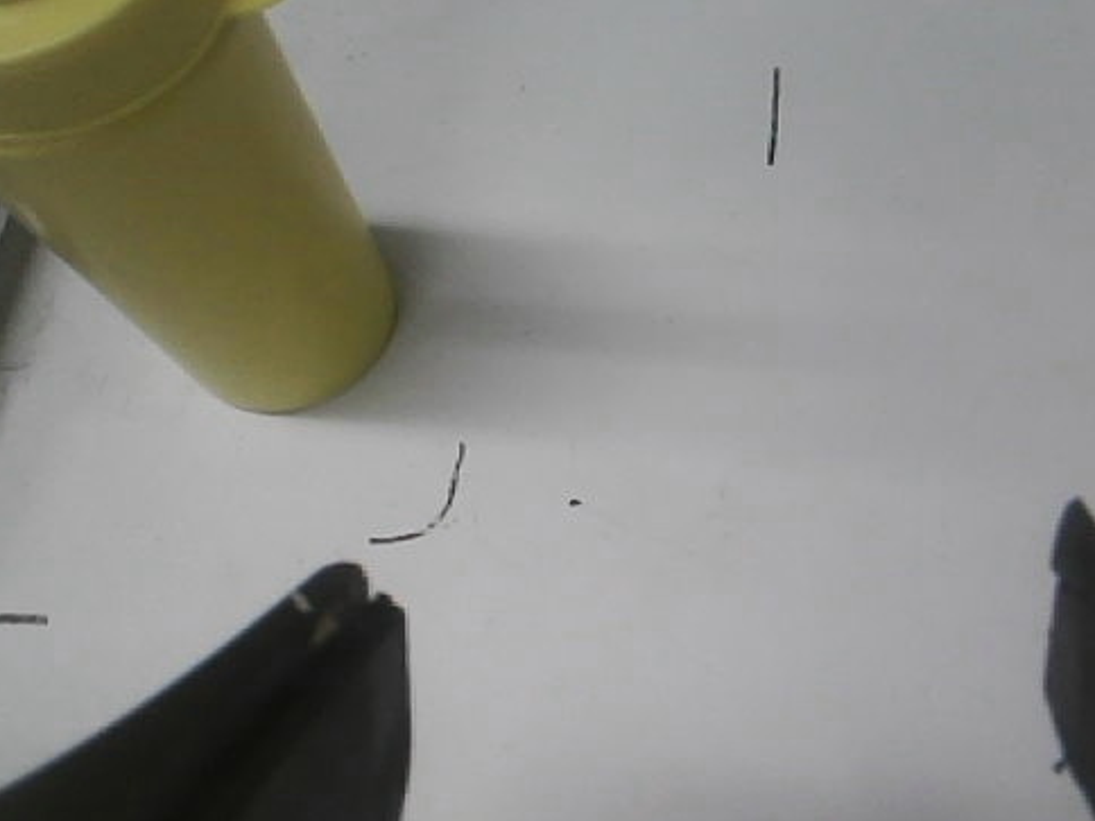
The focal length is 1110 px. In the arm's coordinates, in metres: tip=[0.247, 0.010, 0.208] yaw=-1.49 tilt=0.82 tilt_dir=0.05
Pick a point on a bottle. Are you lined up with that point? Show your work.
Bottle: at (150, 134)
Going straight down, the gripper lands at: (707, 789)
Gap right in the picture ≈ -0.099 m
Gap up in the picture ≈ 0.099 m
Picture right, in the arm's axes = (cos(yaw), sin(yaw)) = (cos(-1.49), sin(-1.49)) = (0.081, -0.997)
Picture up, in the arm's axes = (-sin(yaw), cos(yaw)) = (0.997, 0.081)
Move = gap right × picture right + gap up × picture up = -0.099 × (0.081, -0.997) + 0.099 × (0.997, 0.081) = (0.091, 0.107) m
New position = tip + move = (0.247, 0.010) + (0.091, 0.107) = (0.338, 0.117) m
Length of the move = √(0.091² + 0.107²) = 0.140 m
Lined up (within 0.02 m)? 0.140 ≥ 0.02, so no
